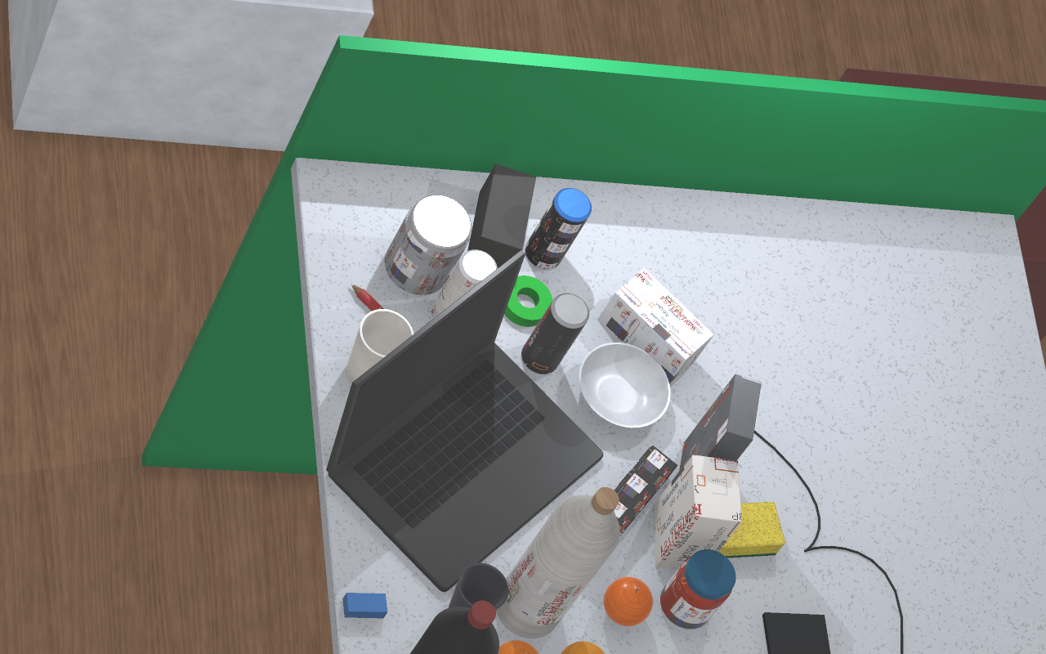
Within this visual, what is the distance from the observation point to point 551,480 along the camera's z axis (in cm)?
445.2

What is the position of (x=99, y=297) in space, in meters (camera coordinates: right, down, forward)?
(-0.681, -0.048, 5.464)

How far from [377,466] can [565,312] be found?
1.052ft

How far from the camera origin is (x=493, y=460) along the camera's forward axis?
14.559 ft

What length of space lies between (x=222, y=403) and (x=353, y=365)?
2.665ft

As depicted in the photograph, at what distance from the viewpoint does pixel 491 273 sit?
4347 millimetres

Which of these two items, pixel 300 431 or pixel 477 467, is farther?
pixel 300 431

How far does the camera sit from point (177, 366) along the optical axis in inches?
214.39

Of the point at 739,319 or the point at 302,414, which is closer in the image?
the point at 739,319

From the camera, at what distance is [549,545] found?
4169mm

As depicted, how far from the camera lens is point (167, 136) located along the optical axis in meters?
5.64

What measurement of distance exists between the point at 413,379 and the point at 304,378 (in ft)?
2.63

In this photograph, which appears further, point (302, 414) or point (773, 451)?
point (302, 414)

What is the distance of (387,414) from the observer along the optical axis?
14.348 ft

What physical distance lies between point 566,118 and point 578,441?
441 mm

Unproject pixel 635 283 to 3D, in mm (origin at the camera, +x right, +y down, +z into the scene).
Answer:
(151, -59, 4575)

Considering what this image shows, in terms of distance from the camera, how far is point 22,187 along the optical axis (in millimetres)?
5522
